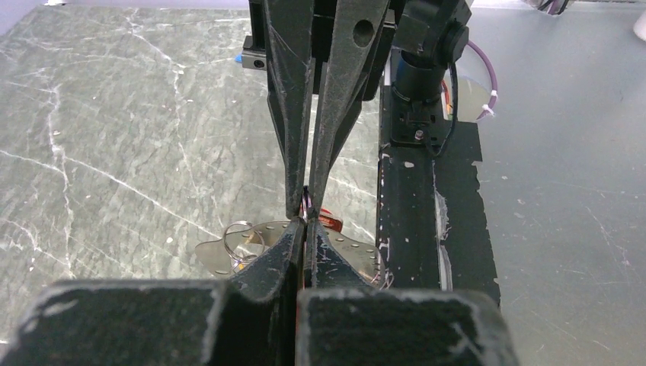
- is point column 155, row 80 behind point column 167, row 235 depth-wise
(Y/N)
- Y
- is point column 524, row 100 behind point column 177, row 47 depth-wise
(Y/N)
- N
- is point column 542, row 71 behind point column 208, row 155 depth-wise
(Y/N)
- Y
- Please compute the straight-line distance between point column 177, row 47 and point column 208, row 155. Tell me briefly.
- My estimate is 27 cm.
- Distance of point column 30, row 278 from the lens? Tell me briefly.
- Looks like 34 cm.
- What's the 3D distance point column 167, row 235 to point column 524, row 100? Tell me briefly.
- That's roughly 50 cm.
